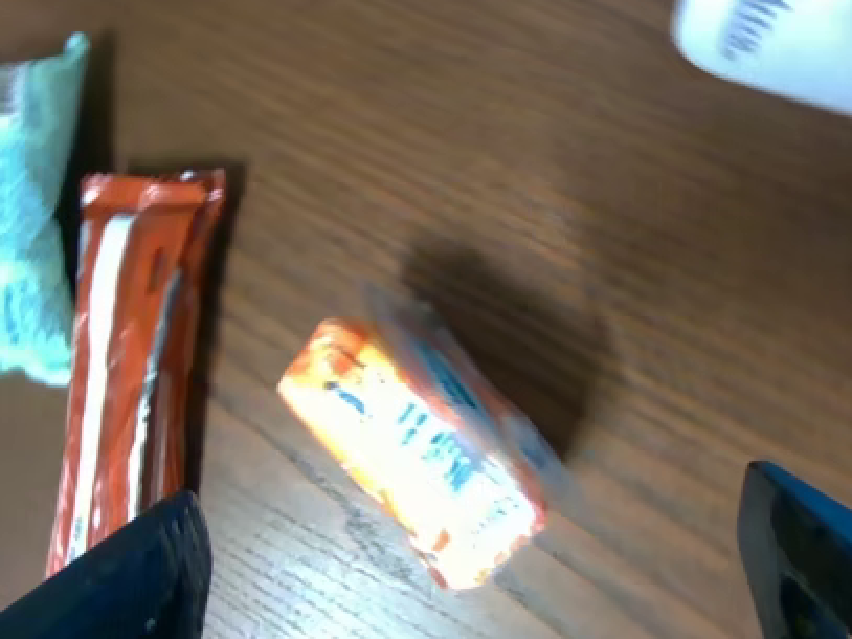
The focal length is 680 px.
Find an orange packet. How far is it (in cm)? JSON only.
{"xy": [434, 445], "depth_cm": 15.9}
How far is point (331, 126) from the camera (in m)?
0.23
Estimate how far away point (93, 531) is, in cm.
21.4
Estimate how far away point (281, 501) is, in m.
0.22
